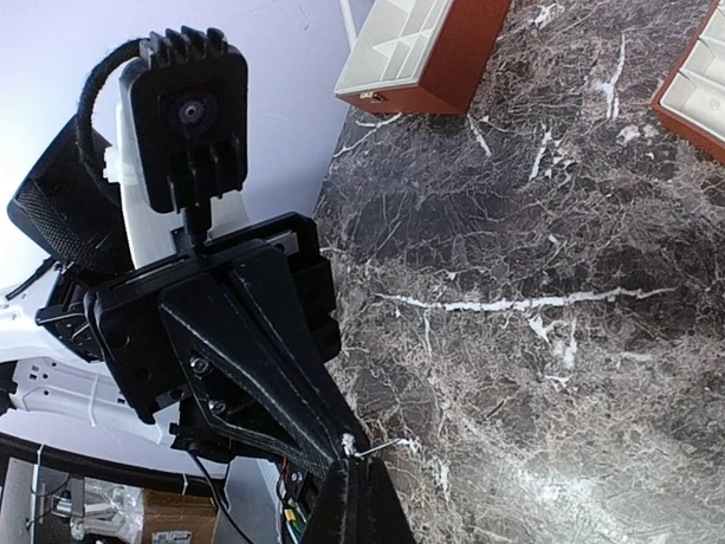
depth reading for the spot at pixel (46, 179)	0.141 metres
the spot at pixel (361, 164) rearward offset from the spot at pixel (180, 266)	0.384 metres
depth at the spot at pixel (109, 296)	0.124 metres
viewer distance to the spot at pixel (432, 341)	0.311 metres
